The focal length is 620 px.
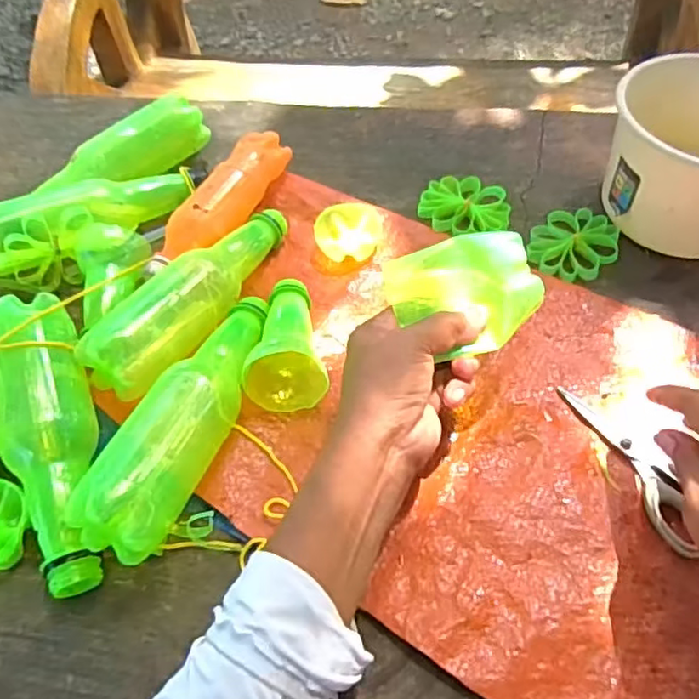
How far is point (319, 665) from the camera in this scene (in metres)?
0.29

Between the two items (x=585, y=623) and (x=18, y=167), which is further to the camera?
(x=18, y=167)

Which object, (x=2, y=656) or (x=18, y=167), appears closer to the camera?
(x=2, y=656)

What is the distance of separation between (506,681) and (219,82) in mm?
1204

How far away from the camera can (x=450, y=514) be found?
37.8cm

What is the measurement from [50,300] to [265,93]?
868mm

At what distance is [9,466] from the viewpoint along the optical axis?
0.39 m

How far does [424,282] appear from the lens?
0.40 meters

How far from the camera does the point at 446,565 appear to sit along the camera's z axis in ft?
1.19

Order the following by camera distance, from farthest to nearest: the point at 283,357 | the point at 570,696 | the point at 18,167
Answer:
the point at 18,167, the point at 283,357, the point at 570,696

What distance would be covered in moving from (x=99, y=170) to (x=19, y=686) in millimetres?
397

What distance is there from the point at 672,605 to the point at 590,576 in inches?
1.76

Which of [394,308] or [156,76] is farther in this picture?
[156,76]

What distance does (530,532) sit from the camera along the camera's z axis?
36.7 cm

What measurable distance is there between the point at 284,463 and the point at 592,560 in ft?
0.64

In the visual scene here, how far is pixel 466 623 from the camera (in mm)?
342

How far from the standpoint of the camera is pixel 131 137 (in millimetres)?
549

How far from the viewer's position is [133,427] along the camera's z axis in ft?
1.21

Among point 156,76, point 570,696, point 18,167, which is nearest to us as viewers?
point 570,696

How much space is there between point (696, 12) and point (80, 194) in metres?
0.98

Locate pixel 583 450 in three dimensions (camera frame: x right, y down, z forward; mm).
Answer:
(151, 65, 394)

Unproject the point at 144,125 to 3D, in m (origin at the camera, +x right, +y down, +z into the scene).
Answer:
(-0.181, -0.200, 0.552)

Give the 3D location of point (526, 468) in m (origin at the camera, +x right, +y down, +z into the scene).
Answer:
(0.113, 0.075, 0.390)
